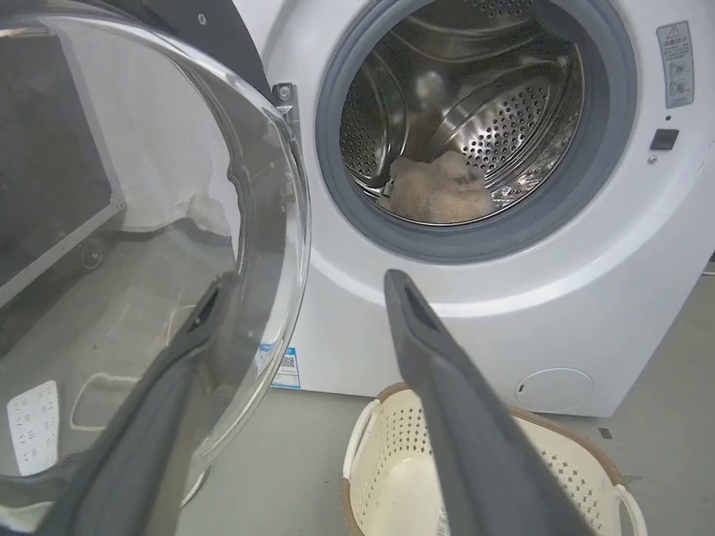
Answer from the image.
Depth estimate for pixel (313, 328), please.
58.5 centimetres
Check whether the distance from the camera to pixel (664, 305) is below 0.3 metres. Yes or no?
no
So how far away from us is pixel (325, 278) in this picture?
52.5 centimetres
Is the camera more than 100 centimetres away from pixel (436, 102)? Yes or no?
no
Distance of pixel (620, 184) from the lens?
44.0 centimetres
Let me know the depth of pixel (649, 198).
44.5 centimetres
